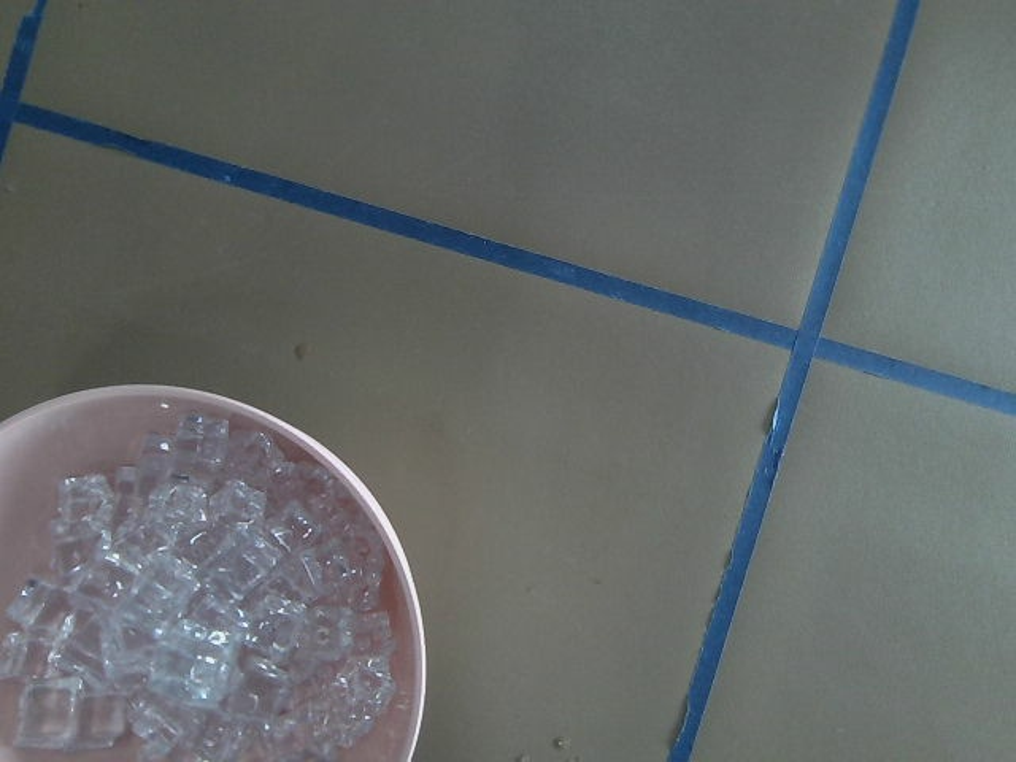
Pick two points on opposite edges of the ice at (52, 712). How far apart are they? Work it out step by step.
Actual size ~ 2.2 cm
Edge pixels: (19, 709), (73, 715)
Size in pixels = sqrt((73 - 19)**2 + (715 - 709)**2) = 54 px
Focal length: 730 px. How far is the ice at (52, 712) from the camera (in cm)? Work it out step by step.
Depth = focal length * actual size / size in pixels = 730 * 2.2 / 54 = 29.7 cm
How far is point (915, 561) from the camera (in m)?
0.356
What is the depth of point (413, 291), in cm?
35.5
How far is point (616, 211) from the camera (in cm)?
35.4
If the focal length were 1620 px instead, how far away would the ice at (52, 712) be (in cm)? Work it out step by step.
Depth = focal length * actual size / size in pixels = 1620 * 2.2 / 54 = 66.0 cm
